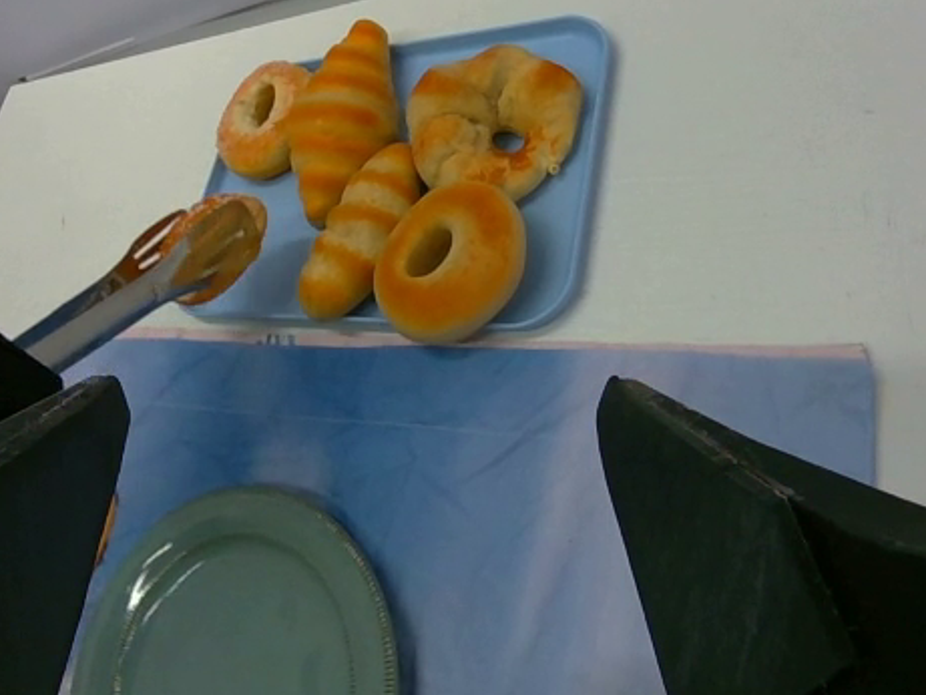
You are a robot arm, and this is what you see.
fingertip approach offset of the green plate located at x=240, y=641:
2.2in
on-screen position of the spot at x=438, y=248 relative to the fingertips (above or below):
Above
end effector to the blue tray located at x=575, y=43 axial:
14.7in
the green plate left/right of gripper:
Left
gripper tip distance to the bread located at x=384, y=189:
14.1in
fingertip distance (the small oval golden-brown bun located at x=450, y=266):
11.2in
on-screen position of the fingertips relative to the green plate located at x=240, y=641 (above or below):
Above
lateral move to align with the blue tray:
5.5in to the right
